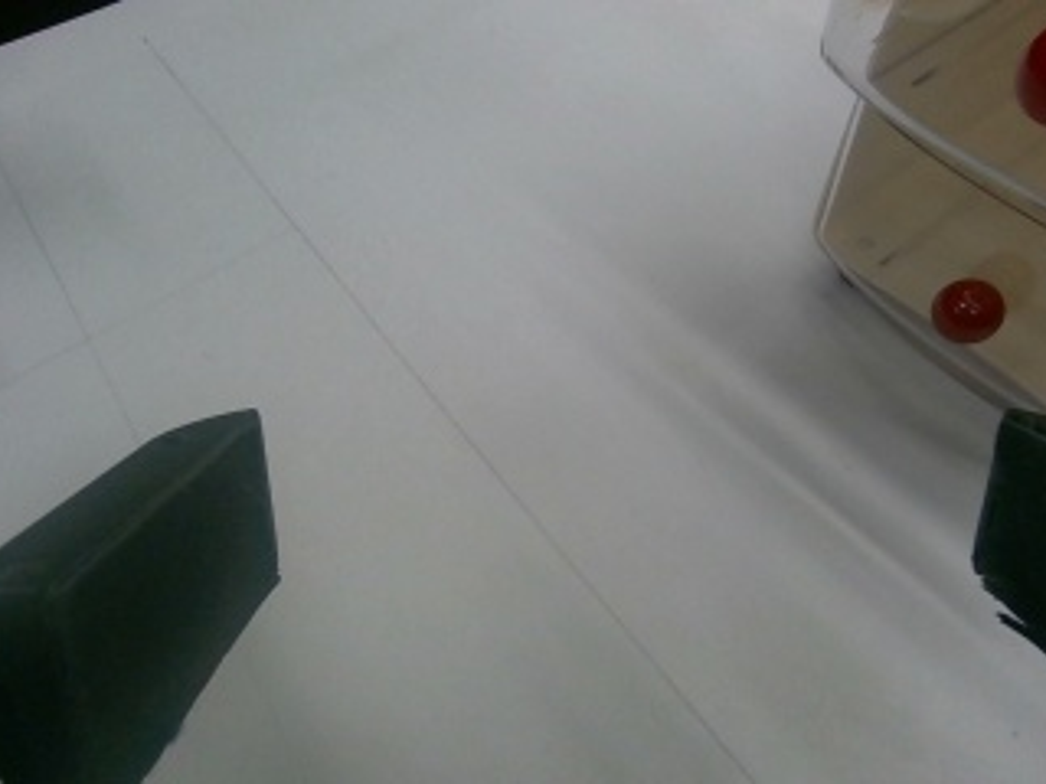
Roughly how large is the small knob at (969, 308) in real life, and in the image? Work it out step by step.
Real size: about 1.6 cm
Endpoints: (969, 279), (969, 341)
Size in pixels = 341 - 279 = 62 px
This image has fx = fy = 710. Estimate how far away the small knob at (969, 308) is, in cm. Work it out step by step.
Depth = focal length * real size / size in pixels = 710 * 1.6 / 62 = 18.3 cm
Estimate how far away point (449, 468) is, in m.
0.23
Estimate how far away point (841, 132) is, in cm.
31.3
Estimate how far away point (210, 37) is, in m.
0.39
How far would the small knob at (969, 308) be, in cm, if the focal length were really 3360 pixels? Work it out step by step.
Depth = focal length * real size / size in pixels = 3360 * 1.6 / 62 = 86.7 cm
